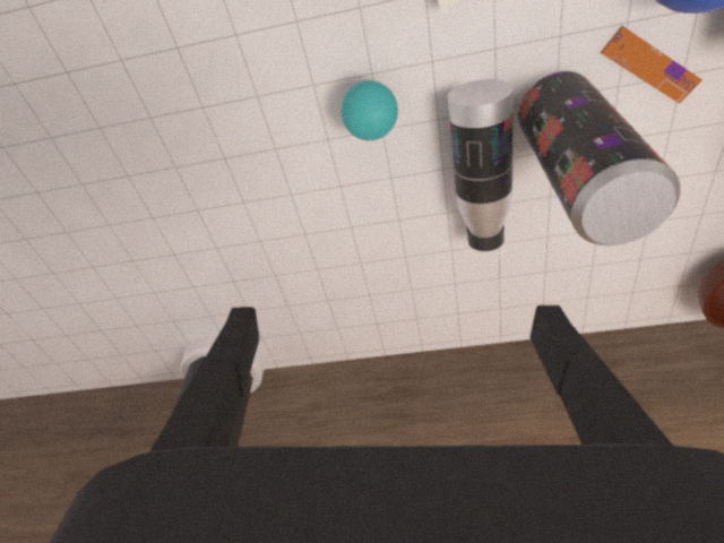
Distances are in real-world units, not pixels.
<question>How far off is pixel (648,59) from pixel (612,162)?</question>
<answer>0.140 m</answer>
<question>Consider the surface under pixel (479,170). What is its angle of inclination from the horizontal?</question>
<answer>16°</answer>
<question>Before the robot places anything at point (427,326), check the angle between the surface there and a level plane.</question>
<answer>0°</answer>
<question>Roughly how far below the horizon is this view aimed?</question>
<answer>49°</answer>
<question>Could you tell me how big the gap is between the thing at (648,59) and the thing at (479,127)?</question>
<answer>0.064 m</answer>
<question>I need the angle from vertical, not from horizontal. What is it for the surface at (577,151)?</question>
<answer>0°</answer>
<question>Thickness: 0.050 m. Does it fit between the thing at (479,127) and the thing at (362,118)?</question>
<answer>No</answer>
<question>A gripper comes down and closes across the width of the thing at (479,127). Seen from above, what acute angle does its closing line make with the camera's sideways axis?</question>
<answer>13°</answer>
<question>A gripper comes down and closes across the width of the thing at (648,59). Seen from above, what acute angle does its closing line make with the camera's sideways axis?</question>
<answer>64°</answer>
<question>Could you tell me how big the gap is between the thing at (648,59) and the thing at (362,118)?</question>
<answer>0.139 m</answer>
